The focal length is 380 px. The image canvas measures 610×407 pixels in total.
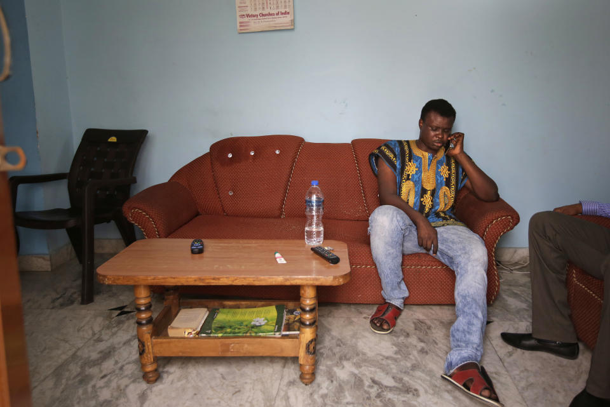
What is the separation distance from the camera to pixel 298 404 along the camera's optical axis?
1330mm

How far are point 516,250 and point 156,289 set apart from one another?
244 cm

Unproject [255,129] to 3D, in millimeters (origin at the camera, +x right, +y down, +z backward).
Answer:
(-362, -536, -2773)

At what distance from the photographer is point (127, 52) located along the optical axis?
274 centimetres

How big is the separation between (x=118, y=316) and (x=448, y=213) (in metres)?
1.82

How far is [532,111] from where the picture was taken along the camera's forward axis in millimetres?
2566

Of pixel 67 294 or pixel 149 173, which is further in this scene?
pixel 149 173

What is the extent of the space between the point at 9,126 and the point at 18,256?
0.90 metres

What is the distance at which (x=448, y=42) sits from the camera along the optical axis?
253 centimetres

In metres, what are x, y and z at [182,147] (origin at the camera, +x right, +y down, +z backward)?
(-0.91, -0.42, -2.84)

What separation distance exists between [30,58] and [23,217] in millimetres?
1095

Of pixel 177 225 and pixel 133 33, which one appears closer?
pixel 177 225

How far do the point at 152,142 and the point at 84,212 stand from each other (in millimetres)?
909

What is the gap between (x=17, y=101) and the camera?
2498mm

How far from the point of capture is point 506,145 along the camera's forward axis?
103 inches

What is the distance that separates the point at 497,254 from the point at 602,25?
1621 mm

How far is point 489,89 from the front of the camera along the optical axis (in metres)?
2.56

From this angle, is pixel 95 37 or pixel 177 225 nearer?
pixel 177 225

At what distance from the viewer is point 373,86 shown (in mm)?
2631

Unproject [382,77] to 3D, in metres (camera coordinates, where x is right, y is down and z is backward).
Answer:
(0.53, -0.87, -2.61)

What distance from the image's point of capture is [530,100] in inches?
101
